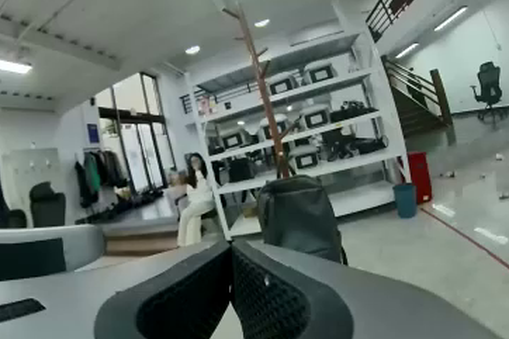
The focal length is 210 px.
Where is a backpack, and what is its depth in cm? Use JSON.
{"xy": [298, 217], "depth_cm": 74.1}
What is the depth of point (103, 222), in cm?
366.2
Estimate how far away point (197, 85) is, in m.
2.233
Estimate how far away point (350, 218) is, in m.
1.973
